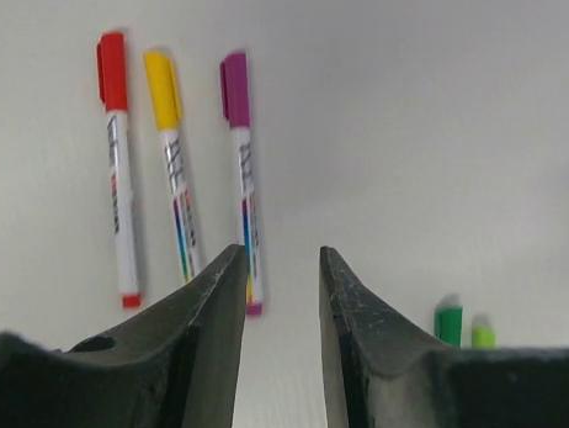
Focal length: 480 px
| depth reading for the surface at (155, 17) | 26cm |
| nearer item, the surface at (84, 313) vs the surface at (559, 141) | The surface at (84, 313) |
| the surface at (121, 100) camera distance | 25cm |
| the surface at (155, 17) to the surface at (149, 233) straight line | 12cm |
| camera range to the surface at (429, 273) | 28cm |
